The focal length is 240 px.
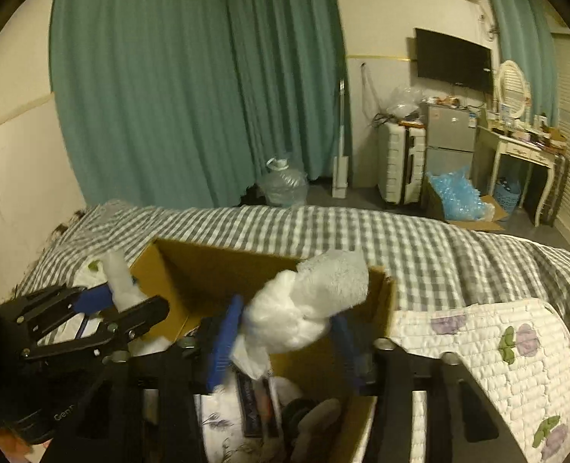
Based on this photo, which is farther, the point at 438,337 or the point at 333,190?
the point at 333,190

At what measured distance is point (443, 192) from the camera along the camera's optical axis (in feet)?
3.584

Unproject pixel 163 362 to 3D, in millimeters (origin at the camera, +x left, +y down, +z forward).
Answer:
(41, 43, 62)

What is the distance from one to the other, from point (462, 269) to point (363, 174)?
1.741 m

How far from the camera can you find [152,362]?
65 millimetres

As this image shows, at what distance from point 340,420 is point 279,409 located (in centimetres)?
4.7

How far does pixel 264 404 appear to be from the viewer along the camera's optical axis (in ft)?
0.418

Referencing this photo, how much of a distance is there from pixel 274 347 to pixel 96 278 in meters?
0.340

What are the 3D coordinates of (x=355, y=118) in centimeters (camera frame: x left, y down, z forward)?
(-54.5, -88.1, 163.2)

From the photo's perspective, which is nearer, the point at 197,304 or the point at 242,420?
the point at 242,420

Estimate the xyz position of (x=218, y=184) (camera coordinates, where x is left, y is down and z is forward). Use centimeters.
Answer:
(45.1, -31.8, 153.7)

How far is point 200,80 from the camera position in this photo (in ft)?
3.941

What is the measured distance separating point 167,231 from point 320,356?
1.112 ft

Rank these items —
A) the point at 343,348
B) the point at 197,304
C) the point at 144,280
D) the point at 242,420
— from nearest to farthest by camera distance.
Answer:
1. the point at 343,348
2. the point at 242,420
3. the point at 144,280
4. the point at 197,304

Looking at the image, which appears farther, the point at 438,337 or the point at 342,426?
the point at 438,337

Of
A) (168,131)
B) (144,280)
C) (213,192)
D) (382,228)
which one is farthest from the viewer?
(213,192)

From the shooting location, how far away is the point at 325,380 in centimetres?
16.7

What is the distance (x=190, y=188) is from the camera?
1272 millimetres

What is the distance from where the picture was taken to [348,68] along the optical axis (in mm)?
1422

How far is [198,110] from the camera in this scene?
1246 mm

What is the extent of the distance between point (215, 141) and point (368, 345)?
160.1 centimetres

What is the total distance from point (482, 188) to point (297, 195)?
4.746 ft

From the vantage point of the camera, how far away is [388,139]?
4.343ft
